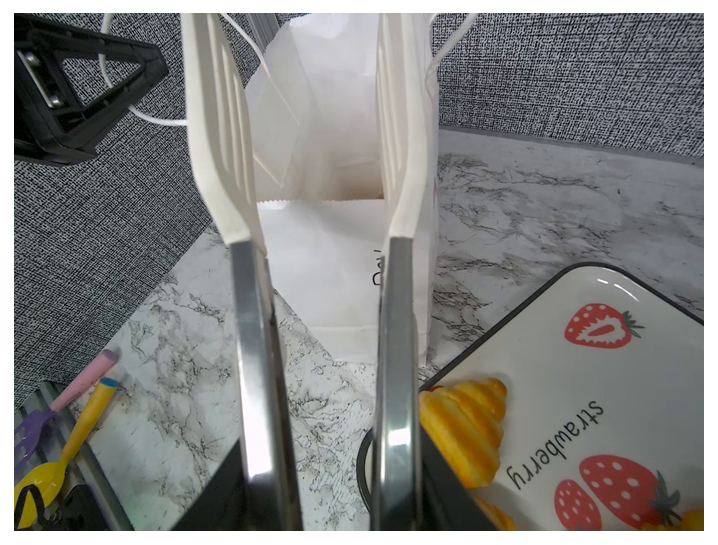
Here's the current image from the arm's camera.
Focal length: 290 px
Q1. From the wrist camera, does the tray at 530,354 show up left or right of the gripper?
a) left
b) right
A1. b

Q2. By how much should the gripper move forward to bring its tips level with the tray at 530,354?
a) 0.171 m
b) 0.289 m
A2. a

